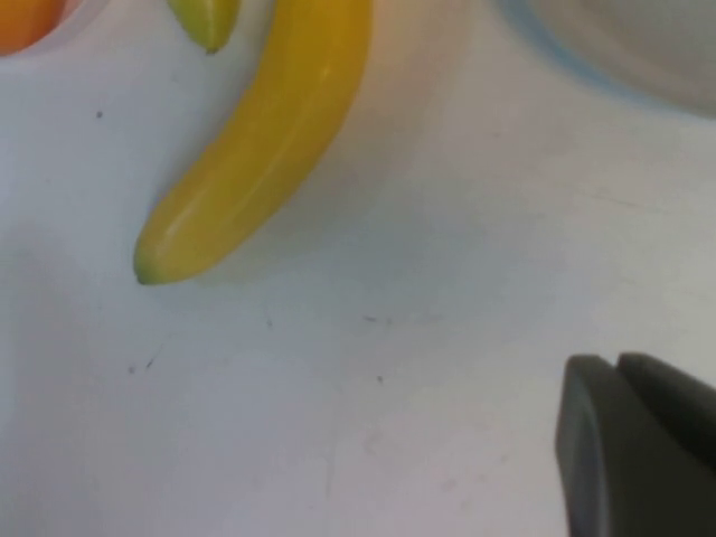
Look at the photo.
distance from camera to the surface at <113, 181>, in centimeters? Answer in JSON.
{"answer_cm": 31.8}
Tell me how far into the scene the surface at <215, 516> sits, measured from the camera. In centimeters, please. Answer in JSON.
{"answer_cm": 31.3}
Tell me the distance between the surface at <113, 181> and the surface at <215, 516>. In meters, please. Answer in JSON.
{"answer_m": 0.163}
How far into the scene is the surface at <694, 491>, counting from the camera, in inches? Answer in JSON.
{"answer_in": 2.9}
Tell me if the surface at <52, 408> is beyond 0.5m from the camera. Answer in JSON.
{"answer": false}
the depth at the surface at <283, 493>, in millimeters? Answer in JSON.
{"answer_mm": 302}
